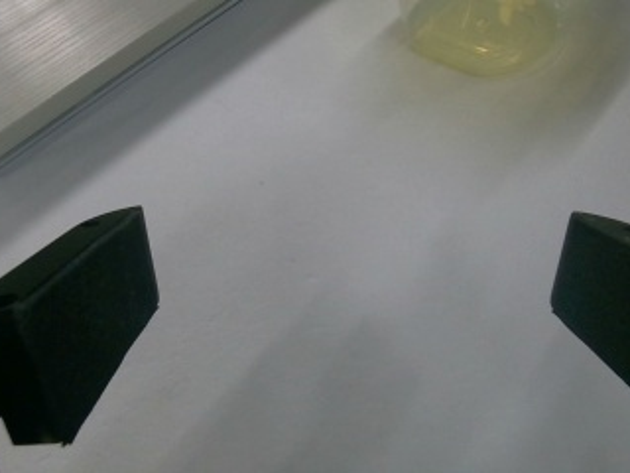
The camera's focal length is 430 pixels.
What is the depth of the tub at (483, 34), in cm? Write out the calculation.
Physical size ≈ 6.9 cm
Opposite edges: (408, 38), (556, 38)
Size in pixels = 556 − 408 = 148 px
Distance = focal length × physical size ÷ size in pixels = 430 × 6.9 ÷ 148 = 20.0 cm
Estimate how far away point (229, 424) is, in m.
0.129
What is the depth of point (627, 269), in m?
0.068
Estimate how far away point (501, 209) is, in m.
0.157
